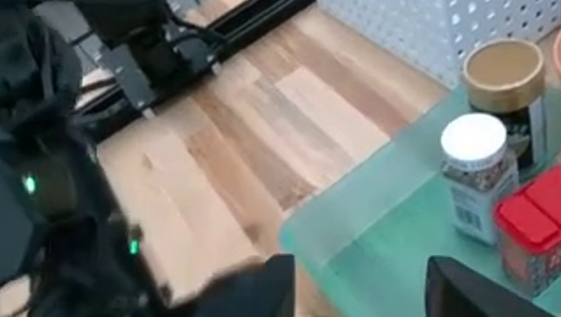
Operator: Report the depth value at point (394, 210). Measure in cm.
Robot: 51.9 centimeters
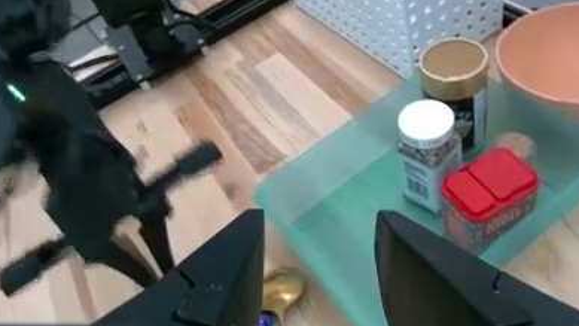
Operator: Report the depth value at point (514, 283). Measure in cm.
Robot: 7.3 centimeters
